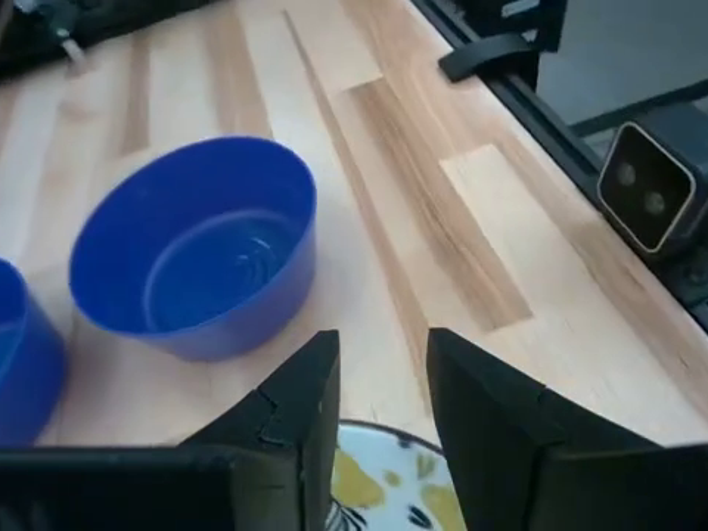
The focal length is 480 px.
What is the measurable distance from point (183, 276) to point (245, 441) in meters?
0.227

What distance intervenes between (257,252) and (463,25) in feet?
0.833

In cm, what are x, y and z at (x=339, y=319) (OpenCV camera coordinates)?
(-0.7, 2.6, 23.2)

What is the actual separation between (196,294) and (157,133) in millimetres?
177

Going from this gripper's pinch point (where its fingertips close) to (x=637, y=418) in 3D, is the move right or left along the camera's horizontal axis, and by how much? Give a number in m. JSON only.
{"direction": "right", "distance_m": 0.099}

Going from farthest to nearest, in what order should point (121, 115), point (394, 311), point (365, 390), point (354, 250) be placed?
point (121, 115) > point (354, 250) > point (394, 311) > point (365, 390)

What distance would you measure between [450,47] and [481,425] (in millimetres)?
347

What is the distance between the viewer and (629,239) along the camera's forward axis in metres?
0.220

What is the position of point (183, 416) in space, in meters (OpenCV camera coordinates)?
(-0.078, 0.069, 0.216)

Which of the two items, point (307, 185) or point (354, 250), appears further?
point (354, 250)

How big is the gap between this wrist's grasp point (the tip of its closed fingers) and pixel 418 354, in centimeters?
10.7

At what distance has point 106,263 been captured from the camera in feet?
0.799

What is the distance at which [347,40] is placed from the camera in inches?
15.72

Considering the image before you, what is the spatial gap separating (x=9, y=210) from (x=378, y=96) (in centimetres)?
28.5

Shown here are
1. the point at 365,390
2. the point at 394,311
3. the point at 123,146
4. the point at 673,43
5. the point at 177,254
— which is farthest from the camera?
the point at 673,43

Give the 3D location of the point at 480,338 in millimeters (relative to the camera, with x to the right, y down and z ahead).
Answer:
(56, 32, 212)

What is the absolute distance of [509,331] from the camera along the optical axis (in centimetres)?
21.1

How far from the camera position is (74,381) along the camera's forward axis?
9.46 inches

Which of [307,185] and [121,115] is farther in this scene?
[121,115]

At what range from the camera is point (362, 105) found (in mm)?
338

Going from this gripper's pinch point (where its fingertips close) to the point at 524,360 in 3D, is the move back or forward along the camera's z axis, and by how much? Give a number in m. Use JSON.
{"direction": "forward", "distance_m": 0.092}

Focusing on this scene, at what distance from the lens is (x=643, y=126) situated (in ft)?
0.632

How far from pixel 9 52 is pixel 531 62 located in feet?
1.653

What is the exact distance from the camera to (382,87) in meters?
0.346

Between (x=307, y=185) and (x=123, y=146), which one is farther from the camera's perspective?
(x=123, y=146)

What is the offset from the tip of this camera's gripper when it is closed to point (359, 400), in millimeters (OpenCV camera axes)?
(-6, 38, 96)

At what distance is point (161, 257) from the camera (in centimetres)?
27.5
